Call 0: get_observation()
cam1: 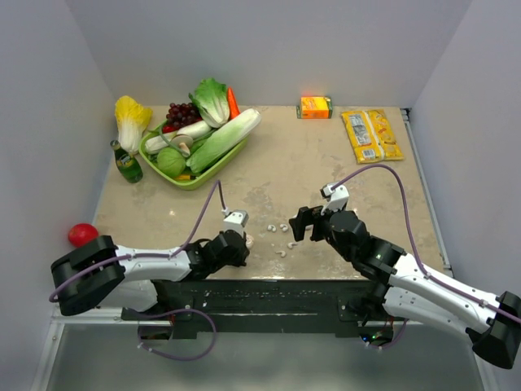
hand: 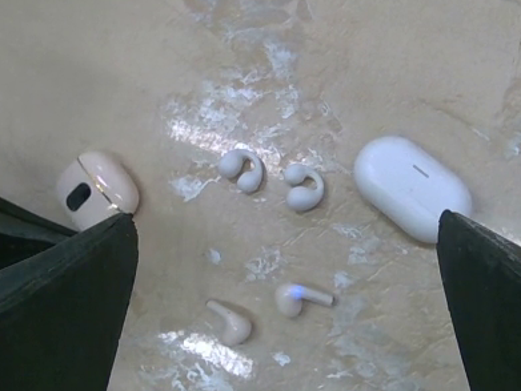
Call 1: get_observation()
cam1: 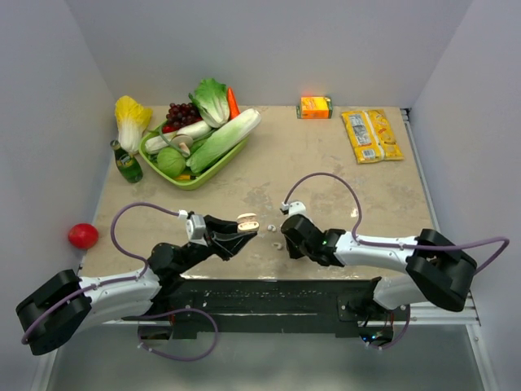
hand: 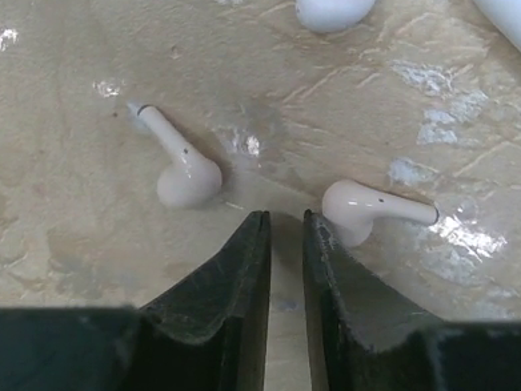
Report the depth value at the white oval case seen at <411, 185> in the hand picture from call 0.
about 265 millimetres
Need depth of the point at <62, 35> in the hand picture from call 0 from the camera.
about 389 millimetres
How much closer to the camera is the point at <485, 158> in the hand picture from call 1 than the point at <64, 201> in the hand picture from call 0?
189 millimetres
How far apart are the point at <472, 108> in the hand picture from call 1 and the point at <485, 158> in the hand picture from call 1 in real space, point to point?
about 15 millimetres
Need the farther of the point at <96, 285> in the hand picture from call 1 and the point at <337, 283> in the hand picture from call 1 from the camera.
the point at <96, 285> in the hand picture from call 1
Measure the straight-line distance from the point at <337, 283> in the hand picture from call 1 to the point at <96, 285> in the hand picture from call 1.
about 104 millimetres
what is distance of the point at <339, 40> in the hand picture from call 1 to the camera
about 137 millimetres
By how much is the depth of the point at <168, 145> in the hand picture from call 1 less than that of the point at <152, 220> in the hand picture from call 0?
189 millimetres
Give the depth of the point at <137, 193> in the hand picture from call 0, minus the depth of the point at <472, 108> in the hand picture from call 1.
198 millimetres
